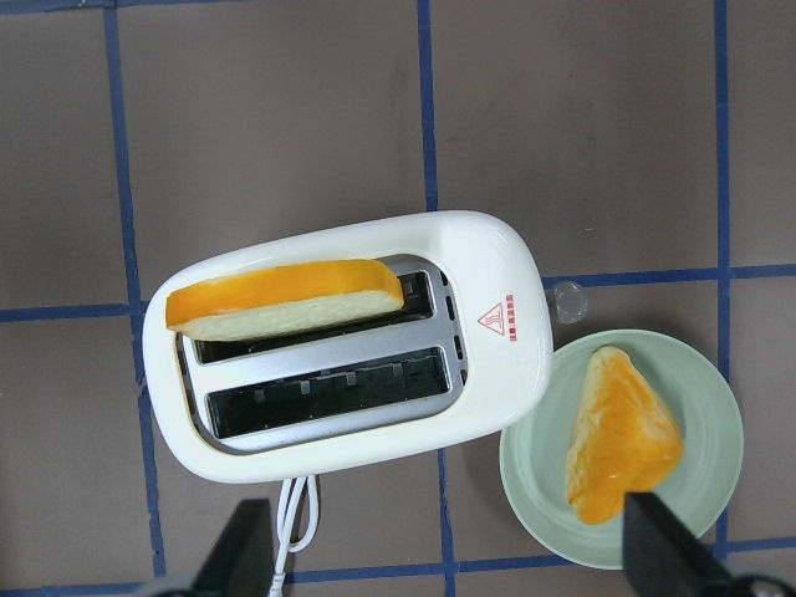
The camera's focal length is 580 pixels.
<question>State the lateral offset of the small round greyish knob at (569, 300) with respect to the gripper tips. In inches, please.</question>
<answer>4.9 right</answer>
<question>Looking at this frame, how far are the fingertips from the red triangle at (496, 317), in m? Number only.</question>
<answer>0.161</answer>
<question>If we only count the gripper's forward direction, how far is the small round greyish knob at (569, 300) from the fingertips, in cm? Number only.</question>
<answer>31.6</answer>
